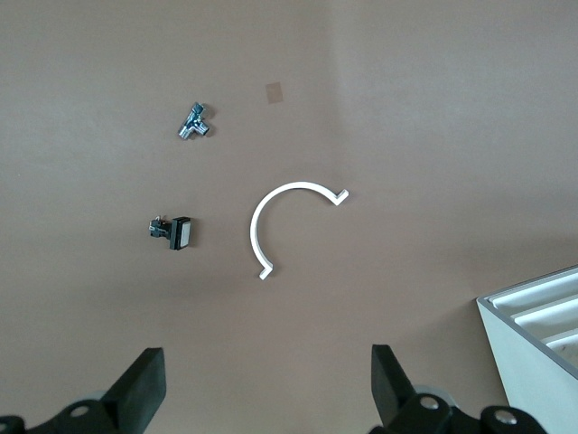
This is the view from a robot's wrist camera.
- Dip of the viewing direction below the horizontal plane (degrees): 80°
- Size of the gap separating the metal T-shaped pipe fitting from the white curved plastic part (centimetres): 13.5cm
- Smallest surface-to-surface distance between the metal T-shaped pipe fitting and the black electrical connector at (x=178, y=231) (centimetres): 12.5cm
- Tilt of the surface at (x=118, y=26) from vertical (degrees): 90°
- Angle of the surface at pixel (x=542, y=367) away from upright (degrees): 1°
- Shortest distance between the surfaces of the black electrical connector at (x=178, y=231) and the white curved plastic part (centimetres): 9.9cm
